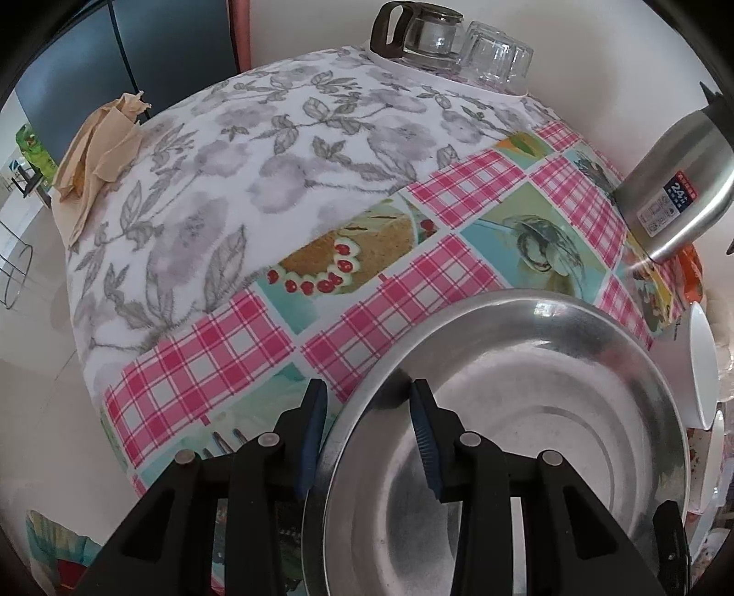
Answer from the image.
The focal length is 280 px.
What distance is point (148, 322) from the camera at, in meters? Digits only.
0.139
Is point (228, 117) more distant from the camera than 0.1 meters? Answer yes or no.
yes
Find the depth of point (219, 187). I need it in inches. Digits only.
7.0
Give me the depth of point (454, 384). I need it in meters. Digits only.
0.133
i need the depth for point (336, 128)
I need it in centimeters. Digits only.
21.1
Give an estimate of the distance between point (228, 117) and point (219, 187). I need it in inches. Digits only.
4.7
